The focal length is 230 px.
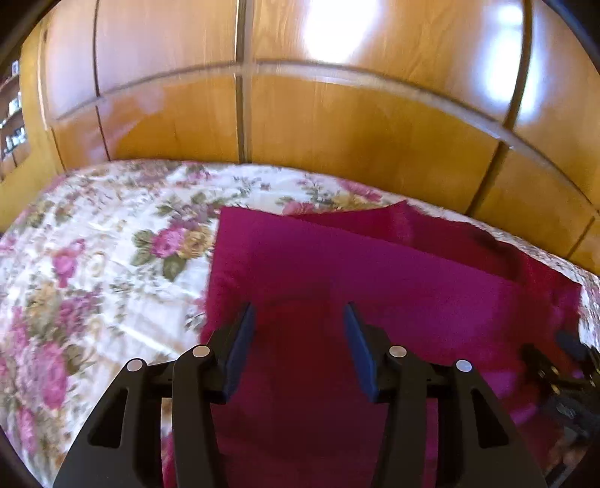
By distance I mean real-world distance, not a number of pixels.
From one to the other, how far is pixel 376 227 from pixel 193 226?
0.16 meters

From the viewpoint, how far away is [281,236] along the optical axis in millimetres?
150

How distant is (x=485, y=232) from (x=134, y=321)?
35.5cm

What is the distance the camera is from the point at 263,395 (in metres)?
0.11

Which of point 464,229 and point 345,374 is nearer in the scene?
point 345,374

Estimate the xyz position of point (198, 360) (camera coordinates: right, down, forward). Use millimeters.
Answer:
(-36, 39, 69)

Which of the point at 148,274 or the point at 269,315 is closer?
the point at 269,315

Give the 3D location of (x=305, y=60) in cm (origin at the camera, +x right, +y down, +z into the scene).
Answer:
(0.6, -25.0, 22.9)

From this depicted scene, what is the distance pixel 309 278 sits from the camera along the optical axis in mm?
140

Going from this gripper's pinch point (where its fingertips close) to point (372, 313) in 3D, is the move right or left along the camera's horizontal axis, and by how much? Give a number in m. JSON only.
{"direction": "right", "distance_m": 0.044}

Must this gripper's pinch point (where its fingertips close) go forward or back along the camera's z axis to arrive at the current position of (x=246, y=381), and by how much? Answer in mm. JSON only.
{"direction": "back", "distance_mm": 20}

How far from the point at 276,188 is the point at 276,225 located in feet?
0.36

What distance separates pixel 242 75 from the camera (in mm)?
255

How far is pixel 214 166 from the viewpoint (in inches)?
12.03

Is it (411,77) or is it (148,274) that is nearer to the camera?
(148,274)

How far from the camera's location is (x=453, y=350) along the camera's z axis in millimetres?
118

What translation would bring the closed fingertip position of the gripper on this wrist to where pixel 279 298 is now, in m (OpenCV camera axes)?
(-0.012, -0.006, 0.006)

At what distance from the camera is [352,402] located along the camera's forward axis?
10.4cm

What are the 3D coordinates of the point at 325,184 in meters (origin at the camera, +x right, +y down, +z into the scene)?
(0.031, -0.081, 0.274)

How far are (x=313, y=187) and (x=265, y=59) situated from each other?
0.20 metres

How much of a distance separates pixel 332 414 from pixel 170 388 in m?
0.08

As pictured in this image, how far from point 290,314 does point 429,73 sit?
0.32 metres

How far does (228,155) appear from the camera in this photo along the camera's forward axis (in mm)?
354

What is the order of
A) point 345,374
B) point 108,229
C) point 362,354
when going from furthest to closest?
point 108,229
point 345,374
point 362,354

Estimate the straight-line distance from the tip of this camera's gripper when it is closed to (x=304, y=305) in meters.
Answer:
0.006

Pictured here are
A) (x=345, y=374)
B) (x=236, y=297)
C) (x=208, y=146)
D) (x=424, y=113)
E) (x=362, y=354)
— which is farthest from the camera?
(x=208, y=146)

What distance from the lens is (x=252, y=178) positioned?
10.52 inches
